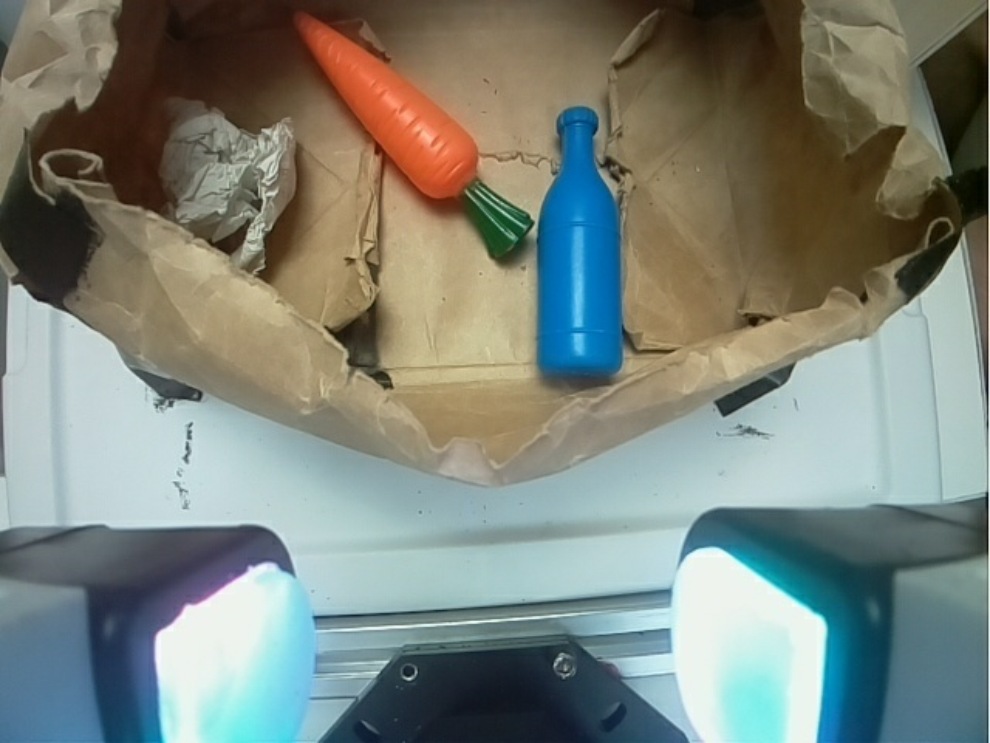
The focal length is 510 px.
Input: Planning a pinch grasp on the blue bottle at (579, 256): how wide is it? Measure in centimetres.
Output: About 3.2 centimetres
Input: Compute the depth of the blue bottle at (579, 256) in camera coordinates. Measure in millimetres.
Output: About 191 millimetres
